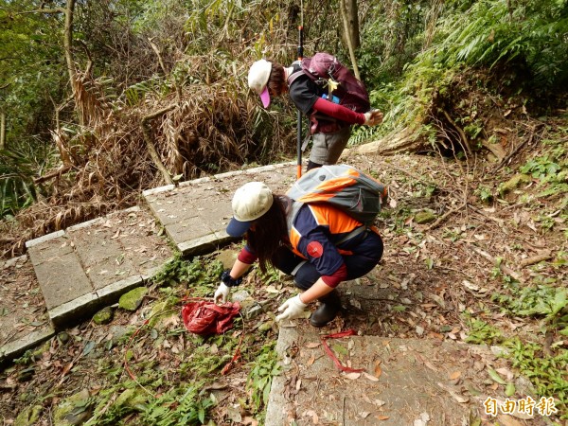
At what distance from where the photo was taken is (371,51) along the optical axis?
7543 mm

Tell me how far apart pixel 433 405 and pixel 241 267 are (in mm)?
1504

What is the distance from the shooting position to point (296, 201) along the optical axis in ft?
6.84

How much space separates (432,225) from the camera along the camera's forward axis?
3523 millimetres

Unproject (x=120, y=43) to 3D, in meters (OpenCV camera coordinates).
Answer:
(-4.43, -4.60, 8.73)

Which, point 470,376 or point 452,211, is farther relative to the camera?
point 452,211

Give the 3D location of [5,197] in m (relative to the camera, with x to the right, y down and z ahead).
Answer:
(-4.70, -0.26, 5.43)

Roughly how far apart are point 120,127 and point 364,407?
5.70m

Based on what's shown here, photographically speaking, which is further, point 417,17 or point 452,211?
point 417,17

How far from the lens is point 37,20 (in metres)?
7.95

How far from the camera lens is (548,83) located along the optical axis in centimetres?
382

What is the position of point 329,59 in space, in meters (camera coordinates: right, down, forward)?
(0.40, -1.34, 2.81)

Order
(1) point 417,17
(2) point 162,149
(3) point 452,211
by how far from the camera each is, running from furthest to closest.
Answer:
(1) point 417,17 → (2) point 162,149 → (3) point 452,211

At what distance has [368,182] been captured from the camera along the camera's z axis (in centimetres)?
217

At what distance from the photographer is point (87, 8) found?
8641 millimetres

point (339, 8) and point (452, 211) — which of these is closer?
point (452, 211)

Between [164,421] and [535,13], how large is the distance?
5.52 meters

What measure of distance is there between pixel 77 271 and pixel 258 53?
4.91 metres

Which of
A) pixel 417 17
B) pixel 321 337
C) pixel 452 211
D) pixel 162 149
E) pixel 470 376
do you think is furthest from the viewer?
pixel 417 17

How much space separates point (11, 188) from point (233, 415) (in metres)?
5.70

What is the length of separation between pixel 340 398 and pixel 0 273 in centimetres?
441

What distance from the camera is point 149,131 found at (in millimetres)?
5820

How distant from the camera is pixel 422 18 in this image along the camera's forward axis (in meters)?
6.81
